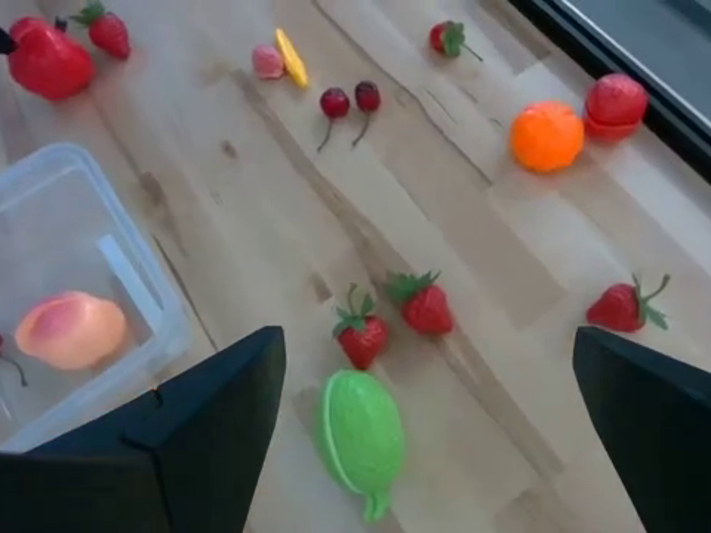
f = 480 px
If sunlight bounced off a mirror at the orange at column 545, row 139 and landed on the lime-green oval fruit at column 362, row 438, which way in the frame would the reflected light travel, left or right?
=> Left.
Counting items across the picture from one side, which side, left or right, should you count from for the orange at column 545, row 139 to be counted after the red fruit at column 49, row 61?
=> Left.
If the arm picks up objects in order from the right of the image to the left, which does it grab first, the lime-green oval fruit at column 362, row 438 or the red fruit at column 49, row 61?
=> The lime-green oval fruit.
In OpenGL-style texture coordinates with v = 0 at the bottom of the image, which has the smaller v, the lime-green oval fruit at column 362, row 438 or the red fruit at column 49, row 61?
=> The lime-green oval fruit.
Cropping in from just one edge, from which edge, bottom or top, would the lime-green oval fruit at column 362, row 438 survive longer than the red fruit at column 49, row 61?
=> Top.
